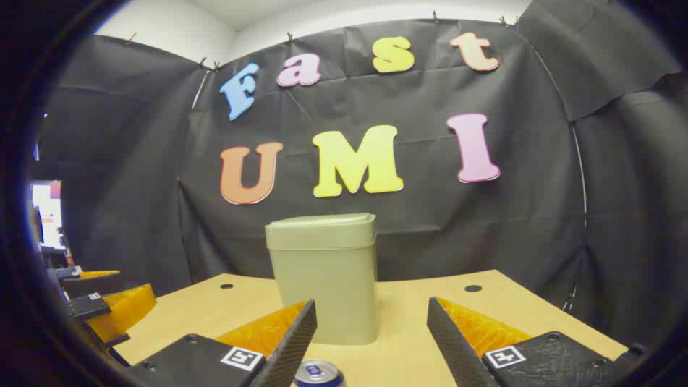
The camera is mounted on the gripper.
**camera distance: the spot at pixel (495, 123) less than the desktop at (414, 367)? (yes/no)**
no

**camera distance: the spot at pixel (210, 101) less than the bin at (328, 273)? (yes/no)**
no

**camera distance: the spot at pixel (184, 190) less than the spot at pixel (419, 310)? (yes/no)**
no

